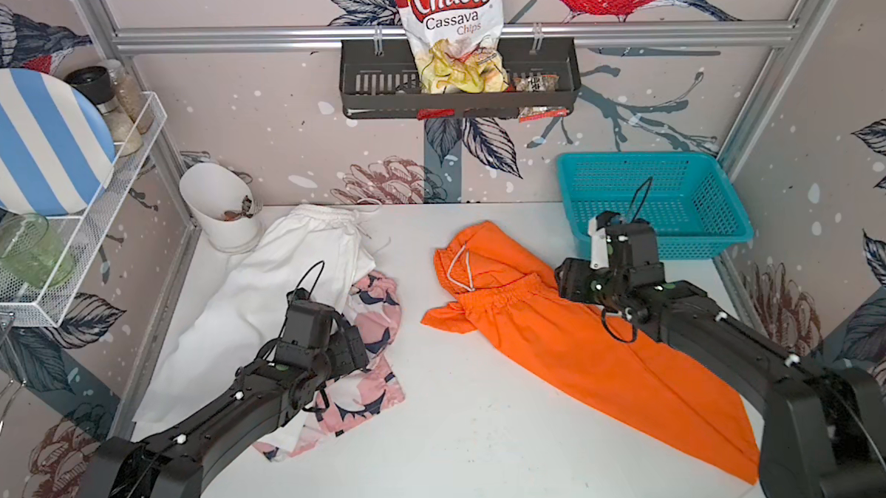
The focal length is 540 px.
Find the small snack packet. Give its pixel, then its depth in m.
(525, 82), 0.924 m
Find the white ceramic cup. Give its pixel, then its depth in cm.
(216, 196), 111.6 cm
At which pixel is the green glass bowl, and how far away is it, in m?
(25, 244), 0.704 m
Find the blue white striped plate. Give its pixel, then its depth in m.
(27, 141), 0.737 m
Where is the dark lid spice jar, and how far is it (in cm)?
(98, 83), 80.4 cm
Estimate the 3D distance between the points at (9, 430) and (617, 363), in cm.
90.3
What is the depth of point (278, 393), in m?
0.62
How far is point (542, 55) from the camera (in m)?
0.94
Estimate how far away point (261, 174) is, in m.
1.22
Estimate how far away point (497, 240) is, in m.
1.14
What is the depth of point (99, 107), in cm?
81.9
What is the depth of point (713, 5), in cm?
94.8
